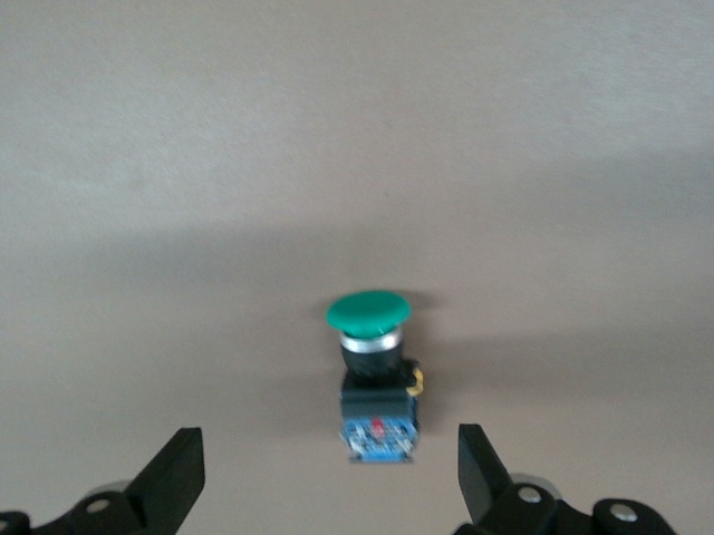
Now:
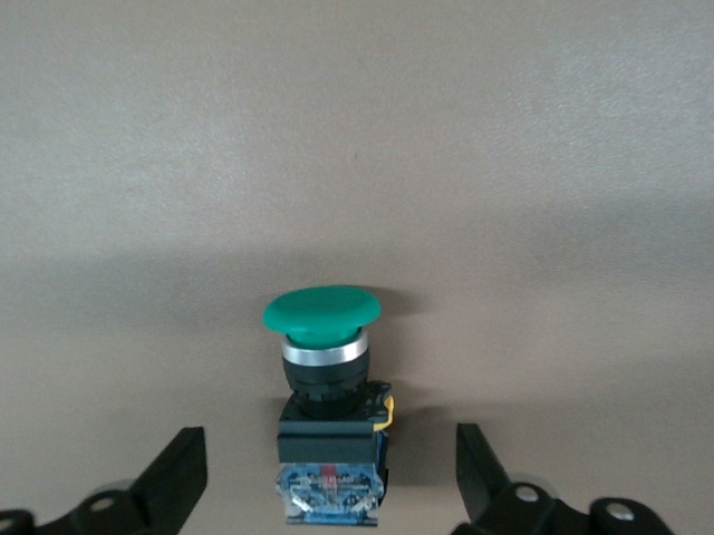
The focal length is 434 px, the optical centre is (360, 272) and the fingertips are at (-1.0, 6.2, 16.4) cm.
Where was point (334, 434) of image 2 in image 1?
[380, 398]
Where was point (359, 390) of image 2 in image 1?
[397, 367]
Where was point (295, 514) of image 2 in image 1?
[354, 456]
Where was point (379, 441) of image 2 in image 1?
[412, 403]
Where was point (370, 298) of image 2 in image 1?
[403, 301]
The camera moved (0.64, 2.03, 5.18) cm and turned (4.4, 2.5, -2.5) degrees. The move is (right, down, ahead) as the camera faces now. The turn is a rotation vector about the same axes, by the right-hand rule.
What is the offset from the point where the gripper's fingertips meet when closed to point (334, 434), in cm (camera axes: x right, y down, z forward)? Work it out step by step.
Same point in image 1: (380, 398)
Lens distortion: small
Corrected for the turn = (380, 398) rotated by (-4.4, -2.5, 2.5) degrees = (355, 435)
Shift in x = 355 − 334 = 21 px
Pixels from centre = 355 − 360 = -5 px
Depth = (focal length × move right − pixels from centre × move ahead) / shift = (434 × 0.64 − (-5) × 5.18) / 21 = (277.76 − (-25.9)) / 21 = 303.66 / 21 = 14.5 cm
Right of the camera = (x − centre x) × depth / focal length = (334 − 360) × 14.5 / 434 = -0.9 cm
Down from the camera = (y − centre y) × depth / focal length = (434 − 272) × 14.5 / 434 = 5.4 cm
From the fingertips = (right, down, depth) − fingertips = (-0.9, 5.4, 14.5) − (-1.0, 6.2, 16.4) = (0.1, -0.8, -1.9) cm
Would closing now pinch that exact spot? yes
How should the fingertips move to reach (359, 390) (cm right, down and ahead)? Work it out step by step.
Same point in image 1: (397, 367)
Lens distortion: small
Corrected for the turn = (397, 367) rotated by (-4.4, -2.5, 2.5) degrees = (374, 403)
Shift in x = 374 − 359 = 15 px
Pixels from centre = 374 − 360 = 14 px
Depth = (focal length × move right − pixels from centre × move ahead) / shift = (434 × 0.64 − 14 × 5.18) / 15 = (277.76 − 72.52) / 15 = 205.24 / 15 = 13.7 cm
Right of the camera = (x − centre x) × depth / focal length = (359 − 360) × 13.7 / 434 = 0.0 cm
Down from the camera = (y − centre y) × depth / focal length = (390 − 272) × 13.7 / 434 = 3.7 cm
From the fingertips = (right, down, depth) − fingertips = (0.0, 3.7, 13.7) − (-1.0, 6.2, 16.4) = (1.0, -2.5, -2.7) cm
Would closing now pinch that exact spot? no
